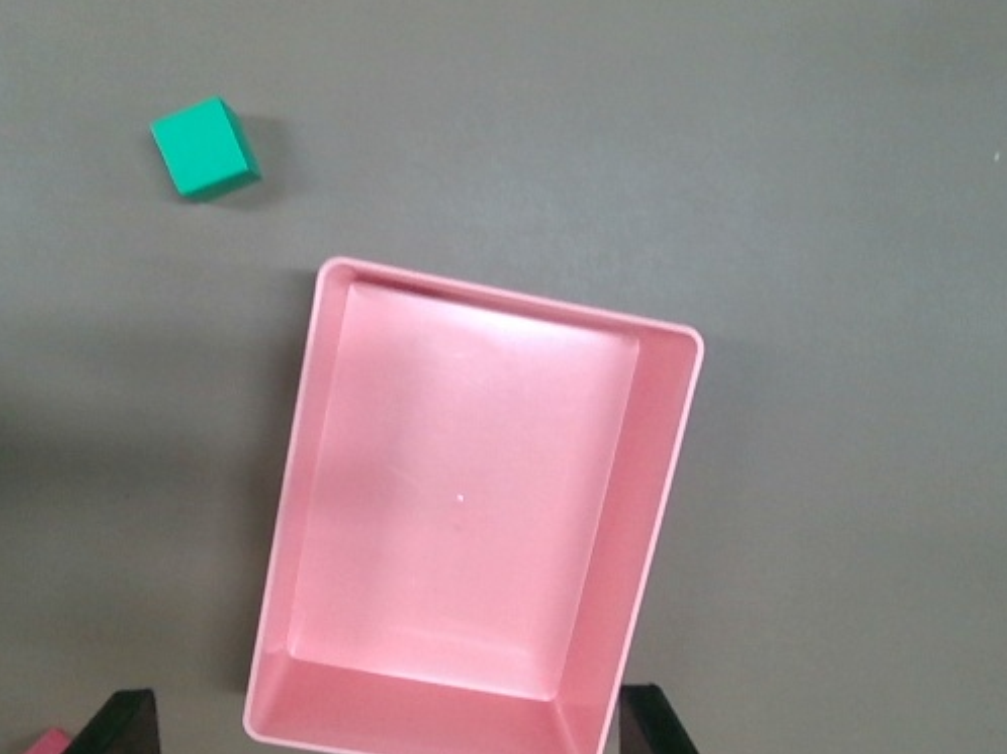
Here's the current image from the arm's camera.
The breadth of the green cube at (209, 158) is about 5.5 cm.
The pink tray at (488, 435) sits 59.5 cm from the camera.
Seen from the camera, the green cube at (209, 158) lies at a depth of 51.2 cm.
